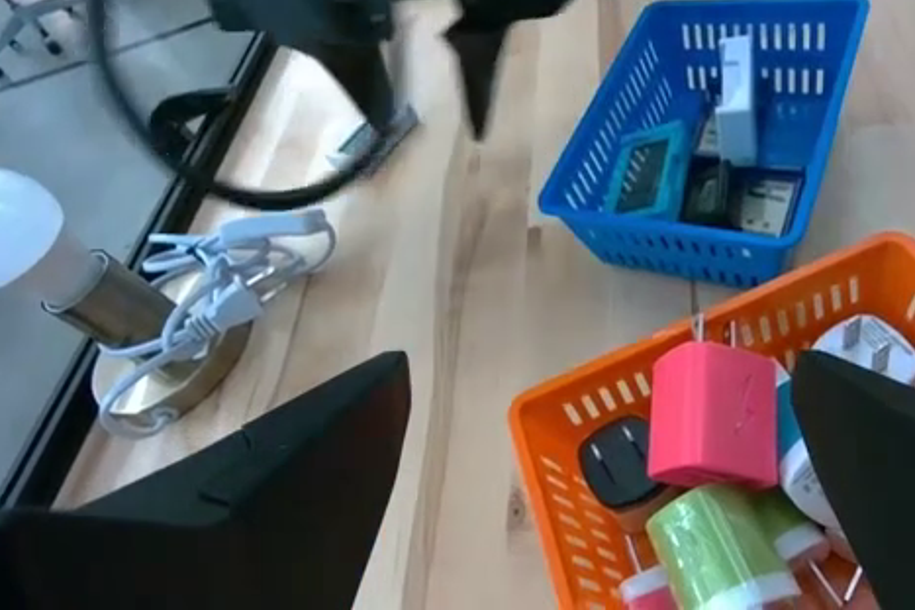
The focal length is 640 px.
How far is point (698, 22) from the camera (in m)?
0.329
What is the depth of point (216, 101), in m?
0.526
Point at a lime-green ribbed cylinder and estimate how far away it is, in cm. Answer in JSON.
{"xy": [723, 546], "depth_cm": 17.2}
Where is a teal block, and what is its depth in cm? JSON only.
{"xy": [647, 177], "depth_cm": 30.5}
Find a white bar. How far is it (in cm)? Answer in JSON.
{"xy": [733, 71], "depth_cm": 30.5}
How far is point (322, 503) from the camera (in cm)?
7.5
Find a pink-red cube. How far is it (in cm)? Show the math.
Position in the image: (712, 418)
Endpoints: (713, 342), (713, 483)
Size in the image = 483 - 342 = 141 px
True size ≈ 4.1 cm
Distance = focal length × true size / size in the image = 640 × 4.1 / 141 = 18.6 cm
